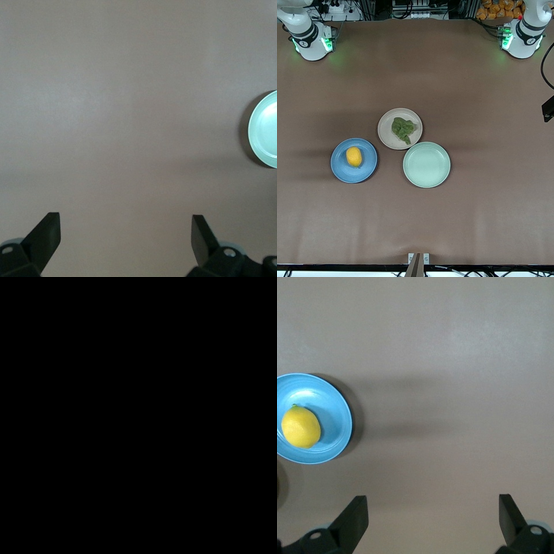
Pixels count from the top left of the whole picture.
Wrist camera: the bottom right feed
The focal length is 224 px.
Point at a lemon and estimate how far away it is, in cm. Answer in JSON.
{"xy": [301, 427], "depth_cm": 43.2}
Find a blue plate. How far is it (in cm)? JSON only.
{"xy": [333, 412], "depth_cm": 48.0}
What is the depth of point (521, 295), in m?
0.45
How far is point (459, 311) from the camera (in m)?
0.45
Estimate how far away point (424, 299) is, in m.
0.44
